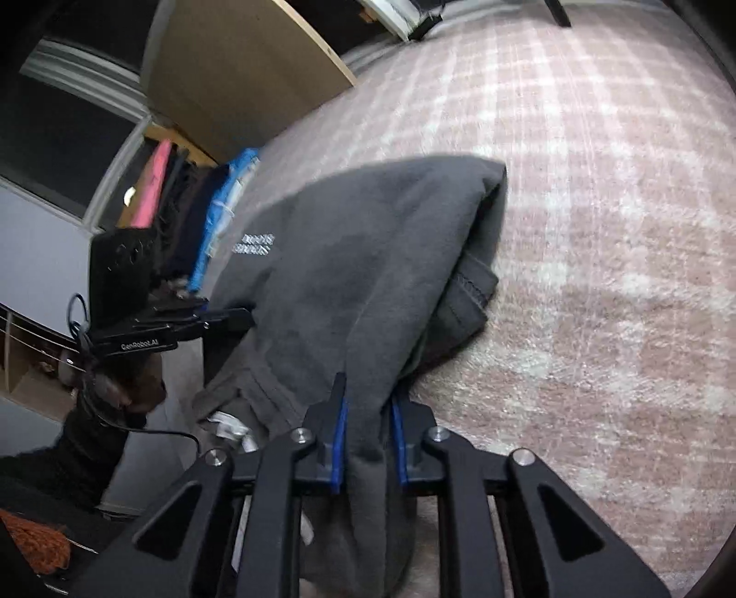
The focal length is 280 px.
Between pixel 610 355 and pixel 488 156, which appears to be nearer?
pixel 610 355

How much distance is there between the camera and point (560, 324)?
10.4 centimetres

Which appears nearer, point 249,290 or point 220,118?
point 249,290

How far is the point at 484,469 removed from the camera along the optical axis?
0.064m

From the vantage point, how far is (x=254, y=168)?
0.506 metres

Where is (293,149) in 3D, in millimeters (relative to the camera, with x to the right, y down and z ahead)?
(-121, -250, 399)

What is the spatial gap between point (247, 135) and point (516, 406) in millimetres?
708

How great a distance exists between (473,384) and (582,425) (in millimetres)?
56

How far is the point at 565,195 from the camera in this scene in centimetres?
11.5

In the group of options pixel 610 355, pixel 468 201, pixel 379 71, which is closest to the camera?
pixel 610 355

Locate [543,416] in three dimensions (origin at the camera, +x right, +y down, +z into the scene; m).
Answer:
(0.074, 0.047, 0.096)

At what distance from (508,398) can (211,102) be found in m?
0.724

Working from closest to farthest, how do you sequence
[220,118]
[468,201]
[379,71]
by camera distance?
[468,201]
[379,71]
[220,118]

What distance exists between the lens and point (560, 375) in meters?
0.097

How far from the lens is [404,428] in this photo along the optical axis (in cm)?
8.3

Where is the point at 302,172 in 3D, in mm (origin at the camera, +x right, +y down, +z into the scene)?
(-85, -170, 332)

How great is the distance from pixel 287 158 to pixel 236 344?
0.324 meters

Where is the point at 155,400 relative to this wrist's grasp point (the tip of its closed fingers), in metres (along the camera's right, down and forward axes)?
(-0.179, 0.044, 0.049)

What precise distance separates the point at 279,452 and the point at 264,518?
2.4 cm

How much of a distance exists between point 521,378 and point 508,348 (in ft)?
0.049

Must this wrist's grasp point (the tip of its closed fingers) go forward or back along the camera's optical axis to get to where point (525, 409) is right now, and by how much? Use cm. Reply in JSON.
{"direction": "back", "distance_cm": 2.7}

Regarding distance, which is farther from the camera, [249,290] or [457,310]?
[249,290]

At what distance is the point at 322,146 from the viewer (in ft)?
1.069

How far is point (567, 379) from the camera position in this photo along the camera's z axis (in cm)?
9.4

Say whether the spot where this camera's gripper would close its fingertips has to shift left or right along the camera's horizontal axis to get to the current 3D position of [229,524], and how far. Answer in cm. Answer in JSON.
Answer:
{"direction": "left", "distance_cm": 3.8}

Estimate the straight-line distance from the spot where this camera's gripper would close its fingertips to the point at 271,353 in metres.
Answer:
0.092

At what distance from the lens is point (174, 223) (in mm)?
410
